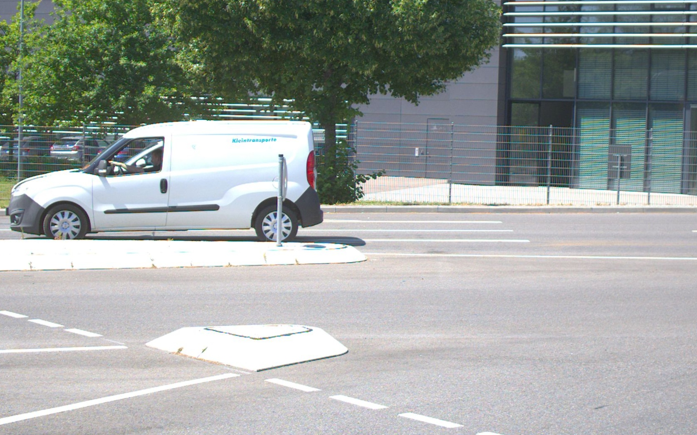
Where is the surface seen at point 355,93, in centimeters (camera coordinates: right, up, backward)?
(16, 284, -3304)

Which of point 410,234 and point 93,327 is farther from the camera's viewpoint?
point 410,234

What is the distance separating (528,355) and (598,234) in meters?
12.3

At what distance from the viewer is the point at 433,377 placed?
10656 mm

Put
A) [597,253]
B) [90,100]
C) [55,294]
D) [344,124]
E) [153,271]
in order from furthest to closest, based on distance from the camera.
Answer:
[90,100], [344,124], [597,253], [153,271], [55,294]

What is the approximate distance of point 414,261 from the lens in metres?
19.6

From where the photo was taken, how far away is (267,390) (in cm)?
987

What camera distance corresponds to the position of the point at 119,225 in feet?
69.2

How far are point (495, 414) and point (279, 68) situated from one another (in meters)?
22.2

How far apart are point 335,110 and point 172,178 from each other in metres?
10.2

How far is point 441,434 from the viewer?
8.44m

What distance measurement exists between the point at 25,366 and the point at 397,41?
1925 centimetres

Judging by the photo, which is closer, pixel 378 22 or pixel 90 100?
pixel 378 22

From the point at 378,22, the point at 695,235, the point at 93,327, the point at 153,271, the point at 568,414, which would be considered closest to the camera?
the point at 568,414

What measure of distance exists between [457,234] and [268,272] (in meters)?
6.29

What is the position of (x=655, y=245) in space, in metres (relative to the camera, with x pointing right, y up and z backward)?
(4.76, -0.42, -22.25)

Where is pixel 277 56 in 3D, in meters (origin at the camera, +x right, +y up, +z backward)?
(-1.55, 3.48, -31.22)

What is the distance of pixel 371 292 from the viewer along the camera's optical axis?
15.9m

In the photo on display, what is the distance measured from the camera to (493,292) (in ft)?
52.8

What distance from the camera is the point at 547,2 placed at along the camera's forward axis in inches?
2144

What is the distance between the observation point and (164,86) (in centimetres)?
3869

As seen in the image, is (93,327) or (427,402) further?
(93,327)

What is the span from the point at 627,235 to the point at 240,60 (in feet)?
32.4
